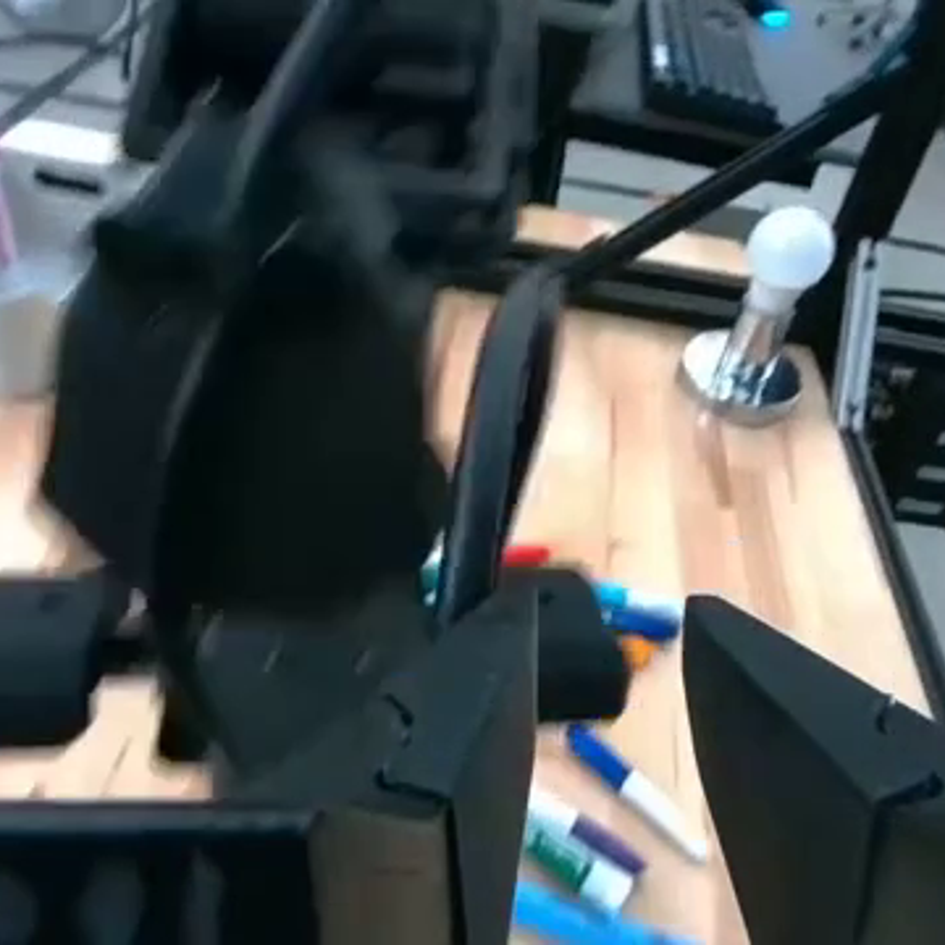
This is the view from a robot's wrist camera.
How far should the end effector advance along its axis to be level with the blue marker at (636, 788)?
~23.6 cm
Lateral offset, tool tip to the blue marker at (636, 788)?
4.3 cm to the right
